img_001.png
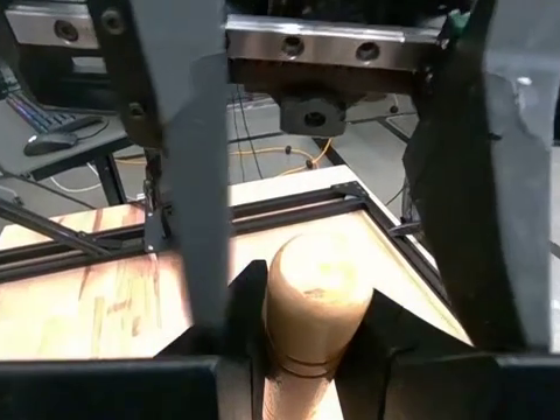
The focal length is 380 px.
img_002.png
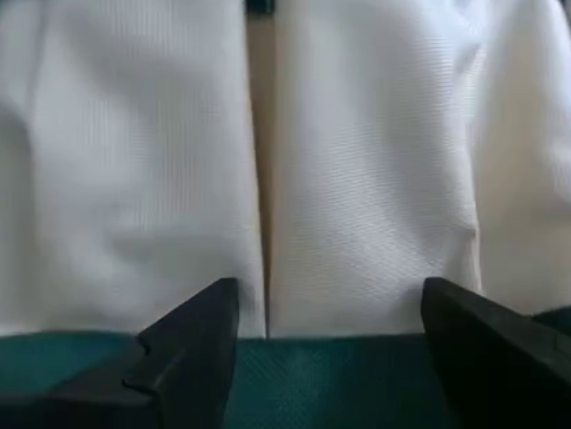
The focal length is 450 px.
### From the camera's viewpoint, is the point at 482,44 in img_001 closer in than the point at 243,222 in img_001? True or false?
True

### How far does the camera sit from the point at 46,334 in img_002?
About 114 mm

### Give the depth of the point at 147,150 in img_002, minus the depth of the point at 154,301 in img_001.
-477 mm

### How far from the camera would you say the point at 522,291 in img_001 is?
About 65 mm

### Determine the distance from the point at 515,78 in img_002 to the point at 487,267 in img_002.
About 49 mm

